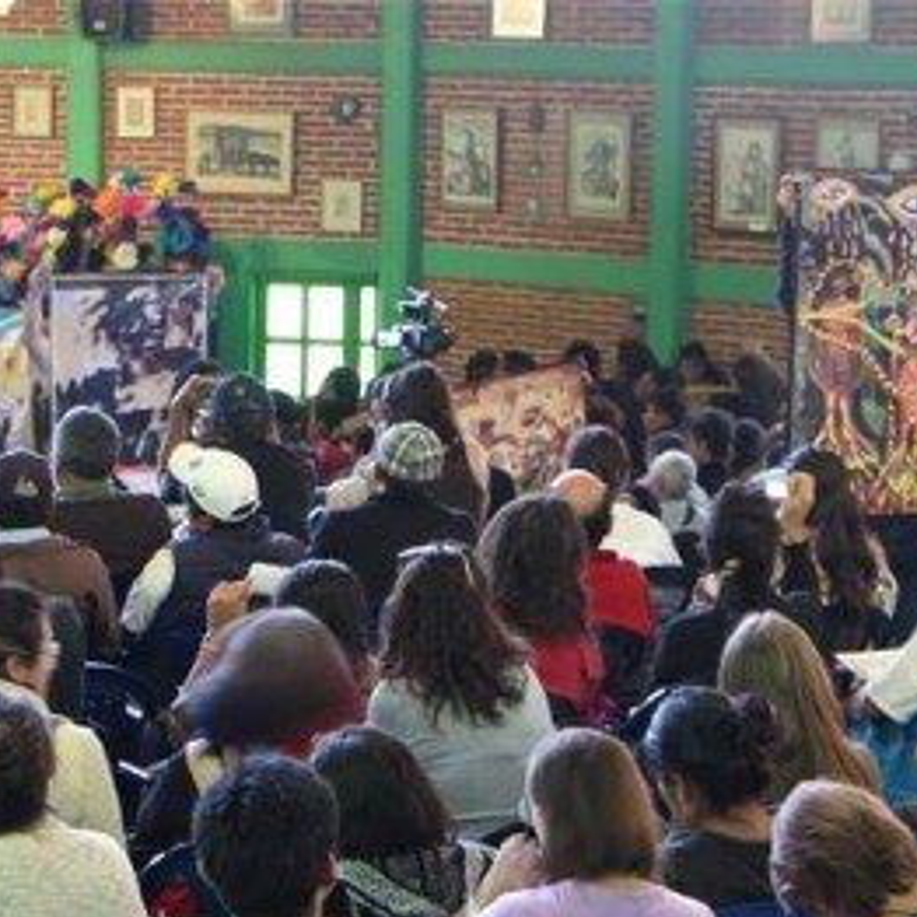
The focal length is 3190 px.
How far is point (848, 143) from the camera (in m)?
17.812
